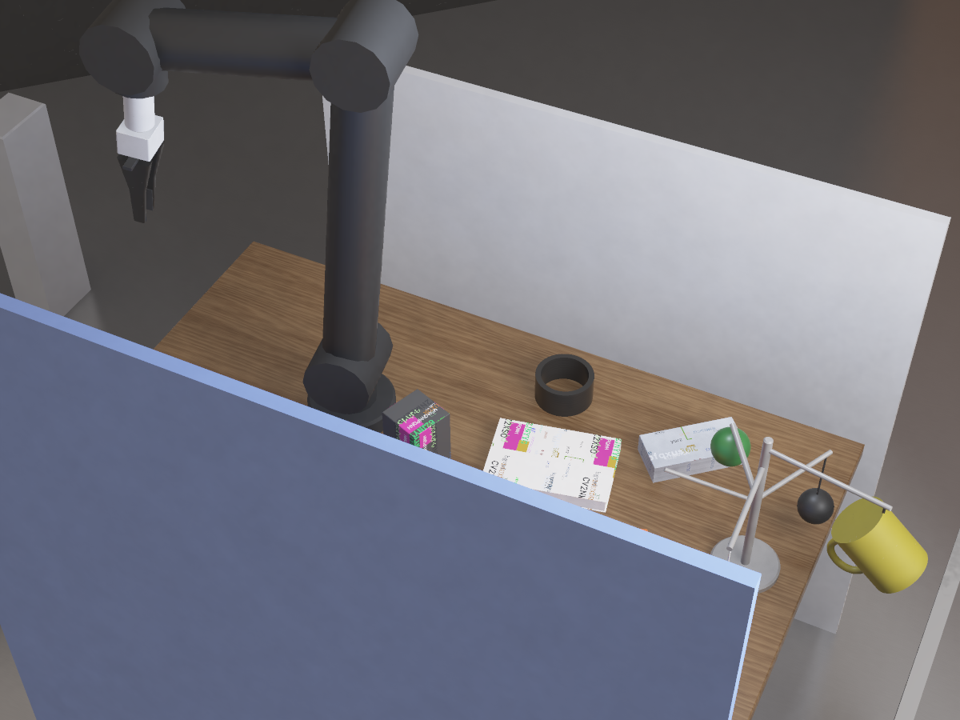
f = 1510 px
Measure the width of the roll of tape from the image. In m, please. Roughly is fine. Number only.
0.1
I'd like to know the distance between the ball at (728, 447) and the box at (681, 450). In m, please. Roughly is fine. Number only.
0.2
